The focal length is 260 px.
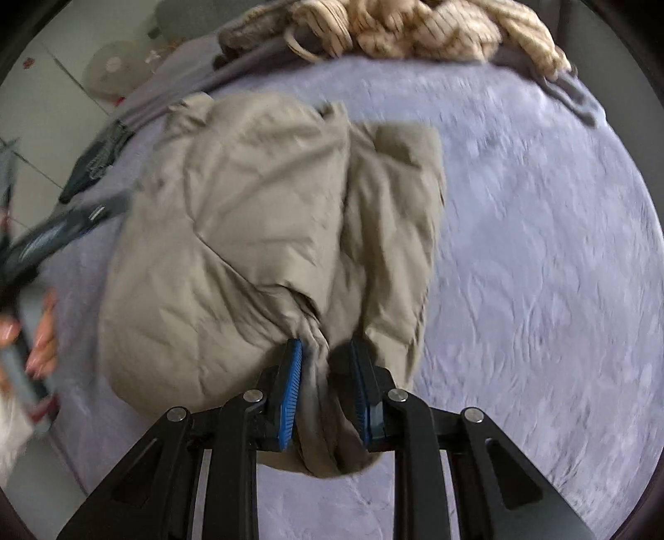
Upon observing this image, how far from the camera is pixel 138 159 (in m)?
0.372

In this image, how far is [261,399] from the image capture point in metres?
0.074

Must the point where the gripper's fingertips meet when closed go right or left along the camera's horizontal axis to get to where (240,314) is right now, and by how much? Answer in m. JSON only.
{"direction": "left", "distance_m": 0.041}

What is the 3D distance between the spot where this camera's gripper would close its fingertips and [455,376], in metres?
0.096

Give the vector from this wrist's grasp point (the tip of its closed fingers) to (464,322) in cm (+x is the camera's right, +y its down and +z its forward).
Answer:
(9.8, -0.6, 3.4)

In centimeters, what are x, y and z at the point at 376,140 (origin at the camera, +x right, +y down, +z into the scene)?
(3.1, -8.8, 14.2)

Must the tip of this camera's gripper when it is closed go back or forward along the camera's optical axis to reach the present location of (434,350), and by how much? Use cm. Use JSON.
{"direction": "forward", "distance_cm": 3.2}

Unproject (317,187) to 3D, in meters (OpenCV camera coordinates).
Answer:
(-0.004, -0.046, 0.122)

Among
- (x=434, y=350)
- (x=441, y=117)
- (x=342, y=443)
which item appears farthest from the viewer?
(x=441, y=117)

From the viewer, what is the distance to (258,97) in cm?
13.3

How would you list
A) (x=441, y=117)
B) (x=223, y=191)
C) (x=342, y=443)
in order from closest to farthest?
(x=342, y=443) < (x=223, y=191) < (x=441, y=117)

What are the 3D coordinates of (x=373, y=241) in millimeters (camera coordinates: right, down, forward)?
(23, -18, 121)

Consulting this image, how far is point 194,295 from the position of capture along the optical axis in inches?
4.50

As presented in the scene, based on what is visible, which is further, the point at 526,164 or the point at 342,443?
the point at 526,164

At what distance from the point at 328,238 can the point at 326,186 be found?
28mm

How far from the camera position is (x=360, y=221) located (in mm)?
127

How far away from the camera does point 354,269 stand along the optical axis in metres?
0.124

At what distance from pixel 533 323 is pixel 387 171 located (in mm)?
156

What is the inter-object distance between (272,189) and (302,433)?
0.116 m

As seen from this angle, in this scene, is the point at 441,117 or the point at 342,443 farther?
the point at 441,117

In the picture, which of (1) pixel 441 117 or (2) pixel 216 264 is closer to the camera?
(2) pixel 216 264

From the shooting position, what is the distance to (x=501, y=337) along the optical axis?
151 millimetres

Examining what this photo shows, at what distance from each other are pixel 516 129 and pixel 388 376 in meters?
0.314

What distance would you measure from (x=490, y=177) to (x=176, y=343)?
10.92 inches

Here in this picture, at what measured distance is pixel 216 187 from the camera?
0.409 ft

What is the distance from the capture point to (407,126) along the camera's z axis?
0.456 ft

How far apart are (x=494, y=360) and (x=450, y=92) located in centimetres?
32.7
